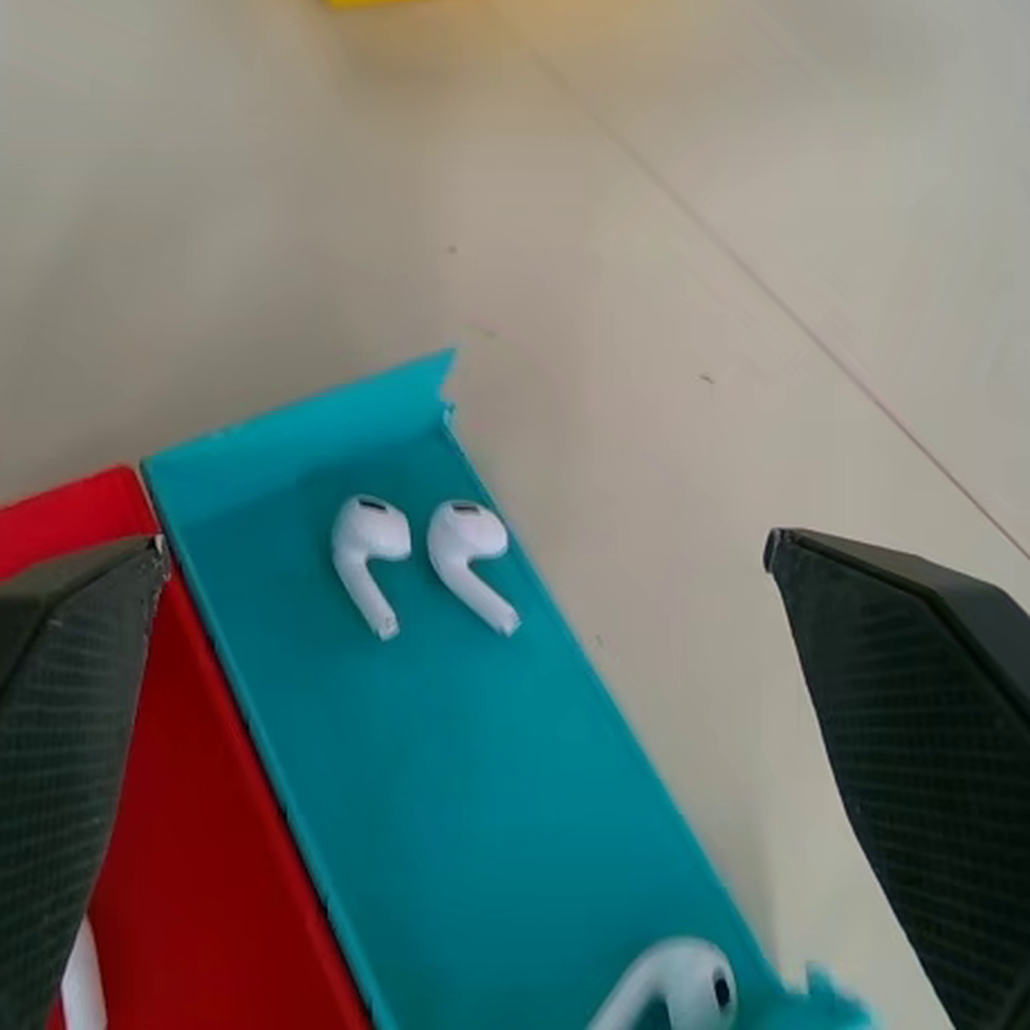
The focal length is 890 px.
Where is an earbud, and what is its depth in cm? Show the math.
Location: (373, 530)
Endpoints: (371, 497), (371, 627)
Apparent size = 627 − 497 = 130 px
Physical size ≈ 3.3 cm
Distance = focal length × physical size ÷ apparent size = 890 × 3.3 ÷ 130 = 22.6 cm
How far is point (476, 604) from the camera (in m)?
0.222
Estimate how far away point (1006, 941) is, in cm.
6.3
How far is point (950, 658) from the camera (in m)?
0.070
